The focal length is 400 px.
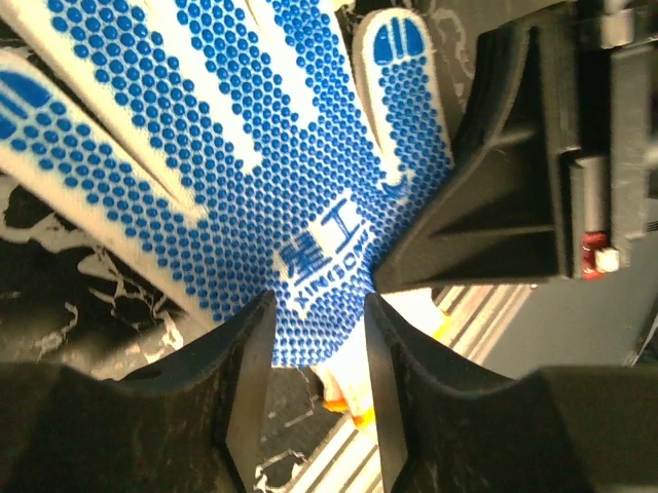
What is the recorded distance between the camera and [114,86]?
4.40 inches

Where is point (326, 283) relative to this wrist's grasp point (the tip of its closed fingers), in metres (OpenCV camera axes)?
(0.003, -0.004, 0.022)

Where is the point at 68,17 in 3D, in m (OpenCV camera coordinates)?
(-0.064, -0.059, 0.101)

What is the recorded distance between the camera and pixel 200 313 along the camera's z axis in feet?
0.469

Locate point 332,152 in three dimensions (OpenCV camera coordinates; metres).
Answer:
(0.005, -0.039, 0.160)

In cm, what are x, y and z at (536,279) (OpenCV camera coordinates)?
(8.9, 1.2, 16.6)

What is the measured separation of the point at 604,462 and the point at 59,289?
0.137 m

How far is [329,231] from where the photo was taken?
16.7cm

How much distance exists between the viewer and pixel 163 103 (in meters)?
0.121

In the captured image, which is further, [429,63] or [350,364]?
[350,364]

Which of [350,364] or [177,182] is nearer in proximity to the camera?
[177,182]

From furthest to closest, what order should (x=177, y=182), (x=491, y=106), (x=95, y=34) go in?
(x=491, y=106), (x=177, y=182), (x=95, y=34)

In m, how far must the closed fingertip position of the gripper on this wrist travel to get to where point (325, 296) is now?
0.024

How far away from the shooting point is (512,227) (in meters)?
0.164

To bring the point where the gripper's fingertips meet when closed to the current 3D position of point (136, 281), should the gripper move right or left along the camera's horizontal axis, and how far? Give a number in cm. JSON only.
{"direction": "left", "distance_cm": 6.2}

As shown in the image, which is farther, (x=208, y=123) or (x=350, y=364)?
(x=350, y=364)

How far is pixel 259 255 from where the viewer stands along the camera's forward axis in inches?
5.98

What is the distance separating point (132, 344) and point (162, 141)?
71mm

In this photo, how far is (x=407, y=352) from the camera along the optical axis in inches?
3.45

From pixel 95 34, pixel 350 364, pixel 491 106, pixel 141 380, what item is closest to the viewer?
pixel 141 380

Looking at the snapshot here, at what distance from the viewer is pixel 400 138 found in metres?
0.173

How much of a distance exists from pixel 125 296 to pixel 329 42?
0.115 m

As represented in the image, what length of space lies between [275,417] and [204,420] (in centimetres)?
14.0

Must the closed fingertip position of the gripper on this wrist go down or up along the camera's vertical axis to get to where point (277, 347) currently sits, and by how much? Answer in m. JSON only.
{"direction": "down", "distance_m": 0.020}

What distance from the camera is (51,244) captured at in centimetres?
11.8

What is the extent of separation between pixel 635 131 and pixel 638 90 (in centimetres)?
1.3

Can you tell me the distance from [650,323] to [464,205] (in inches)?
27.22
